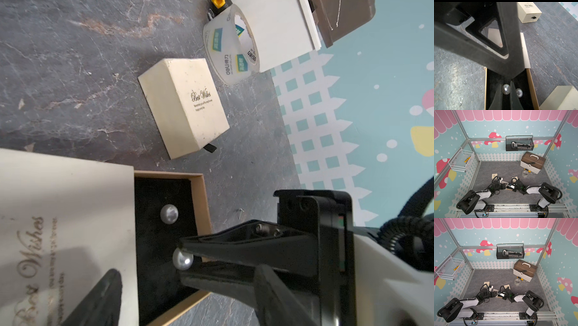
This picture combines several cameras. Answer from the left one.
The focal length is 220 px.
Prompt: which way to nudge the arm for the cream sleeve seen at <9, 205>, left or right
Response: left

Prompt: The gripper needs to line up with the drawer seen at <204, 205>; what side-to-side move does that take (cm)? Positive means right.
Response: +1.6

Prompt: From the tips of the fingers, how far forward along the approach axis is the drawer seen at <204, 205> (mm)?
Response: 88

